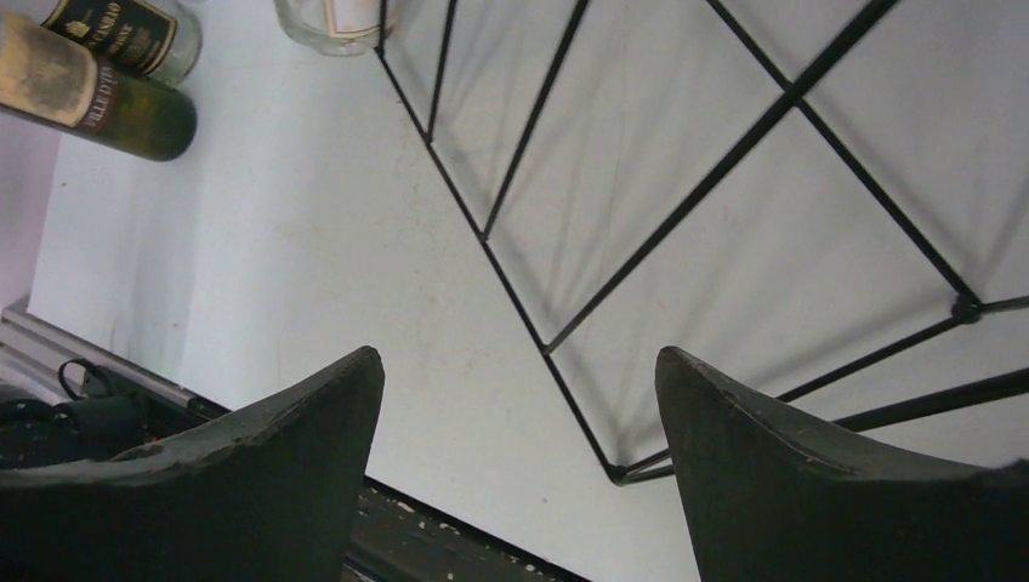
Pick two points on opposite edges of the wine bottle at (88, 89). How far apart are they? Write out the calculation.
True size ≈ 6.6 cm
Opposite edges: (68, 133), (103, 59)
Size in pixels = √((103 − 68)² + (133 − 59)²) = 82 px
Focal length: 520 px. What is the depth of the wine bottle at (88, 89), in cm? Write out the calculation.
Depth = focal length × true size / size in pixels = 520 × 6.6 / 82 = 41.9 cm
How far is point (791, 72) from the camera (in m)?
0.284
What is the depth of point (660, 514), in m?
0.300
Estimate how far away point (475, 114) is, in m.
0.369
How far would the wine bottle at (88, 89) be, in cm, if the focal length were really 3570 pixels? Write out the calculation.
Depth = focal length × true size / size in pixels = 3570 × 6.6 / 82 = 287.3 cm
